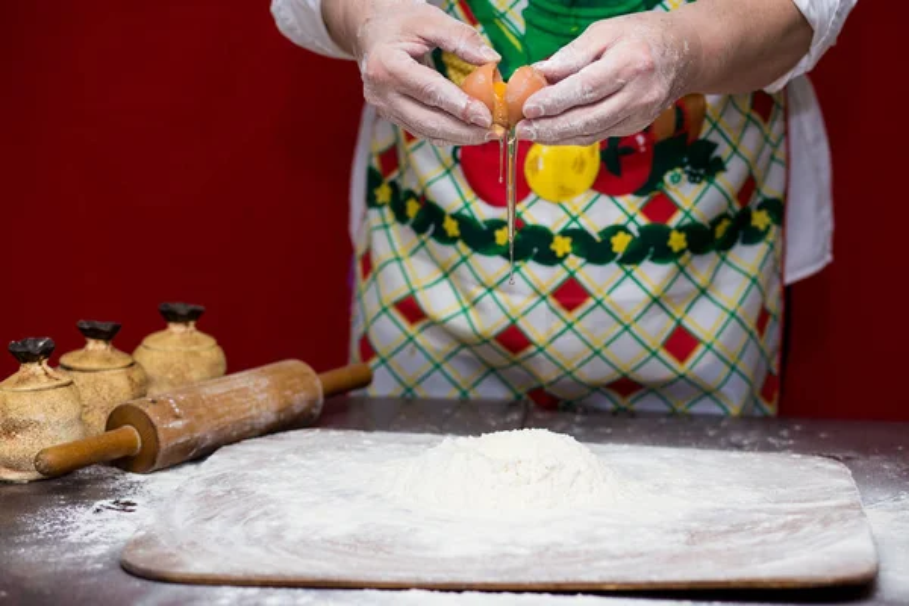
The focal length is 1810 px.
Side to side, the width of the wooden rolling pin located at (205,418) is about 0.07 m.
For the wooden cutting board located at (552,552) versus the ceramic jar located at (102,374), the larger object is the wooden cutting board.
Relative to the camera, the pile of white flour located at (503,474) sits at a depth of 1.80 m.
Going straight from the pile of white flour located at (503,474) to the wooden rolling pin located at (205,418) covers 0.38 m.
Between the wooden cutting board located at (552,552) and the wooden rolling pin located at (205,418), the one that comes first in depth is the wooden cutting board.
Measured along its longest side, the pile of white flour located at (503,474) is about 0.22 m.
